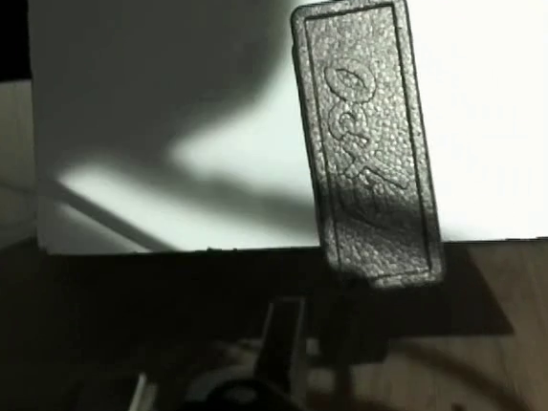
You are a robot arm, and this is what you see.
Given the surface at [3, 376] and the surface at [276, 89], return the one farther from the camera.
The surface at [3, 376]

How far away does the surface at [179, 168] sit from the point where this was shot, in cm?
35.4 cm

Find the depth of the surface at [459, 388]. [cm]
52.9 cm

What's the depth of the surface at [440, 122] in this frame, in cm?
32.3 cm

